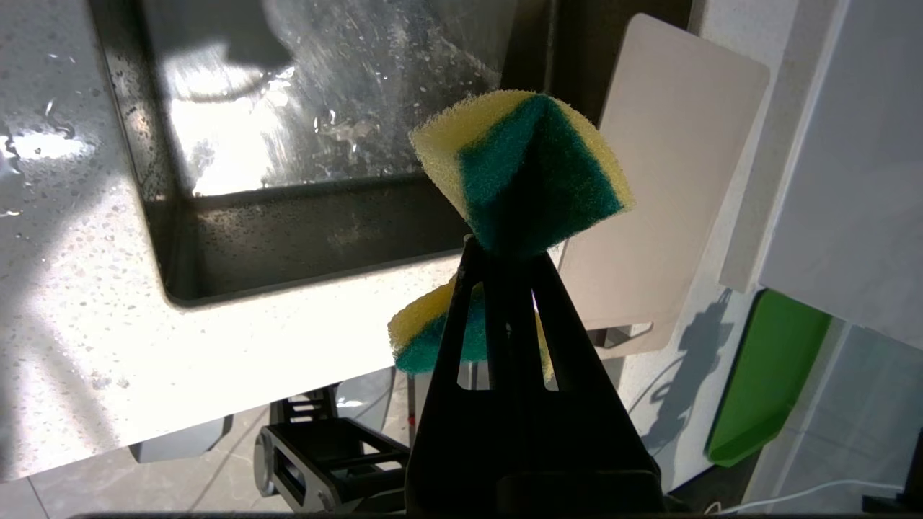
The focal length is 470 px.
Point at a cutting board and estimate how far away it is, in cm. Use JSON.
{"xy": [687, 87], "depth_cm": 48.0}
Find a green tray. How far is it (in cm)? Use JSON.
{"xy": [787, 326], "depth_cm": 84.4}
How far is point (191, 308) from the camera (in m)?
0.328
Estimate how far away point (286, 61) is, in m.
0.499
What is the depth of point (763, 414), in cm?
94.0
